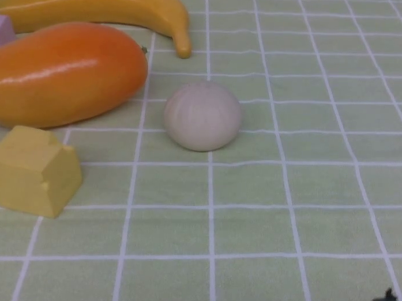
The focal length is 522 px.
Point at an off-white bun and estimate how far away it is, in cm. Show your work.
Location: (202, 114)
Edge pixels: (163, 116), (242, 116)
Apparent size = 242 - 163 = 79 px
True size ≈ 5.1 cm
Distance = focal length × true size / apparent size = 522 × 5.1 / 79 = 33.7 cm
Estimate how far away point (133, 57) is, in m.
0.353
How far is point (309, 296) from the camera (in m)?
0.261
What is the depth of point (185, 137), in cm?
33.0
